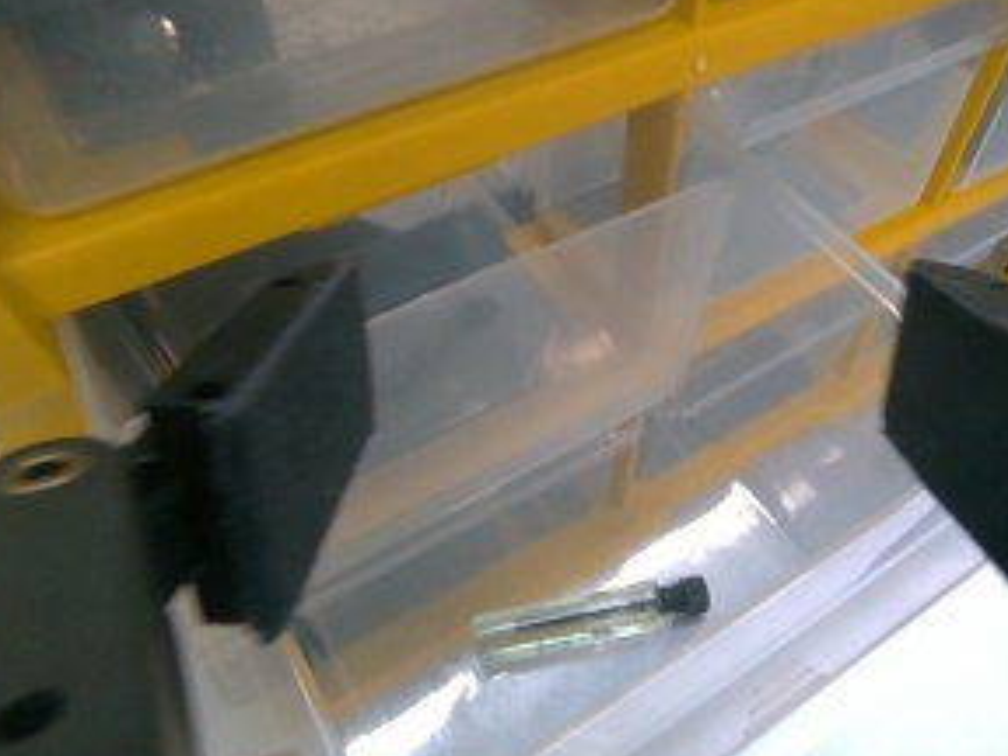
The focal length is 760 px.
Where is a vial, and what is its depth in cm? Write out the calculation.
Position in the image: (593, 617)
Edge pixels: (482, 645), (707, 595)
Size in the image = √((707 - 482)² + (645 - 595)²) = 230 px
True size ≈ 8.7 cm
Distance from the camera = focal length × true size / size in the image = 760 × 8.7 / 230 = 28.7 cm
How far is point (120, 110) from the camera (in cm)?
10.0
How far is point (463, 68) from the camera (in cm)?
12.4
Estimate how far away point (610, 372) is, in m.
0.189
